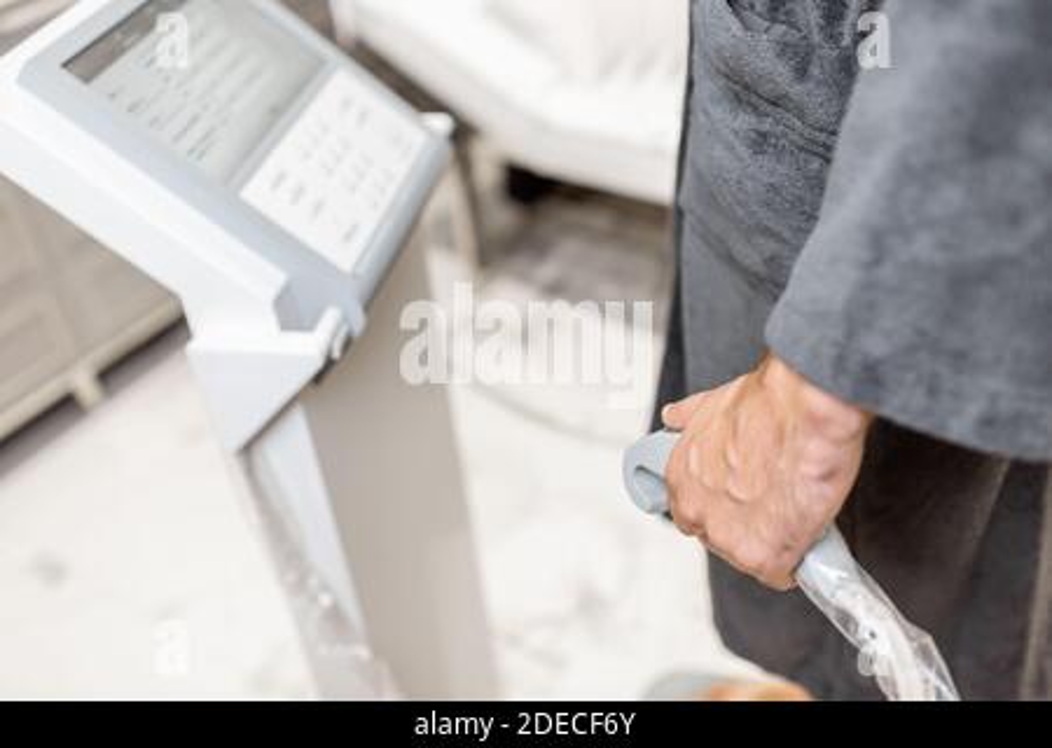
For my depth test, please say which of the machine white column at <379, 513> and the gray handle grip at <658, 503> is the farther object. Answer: machine white column
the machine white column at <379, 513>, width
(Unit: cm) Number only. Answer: 15.1
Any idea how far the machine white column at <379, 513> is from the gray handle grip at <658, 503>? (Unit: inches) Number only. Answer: 13.8
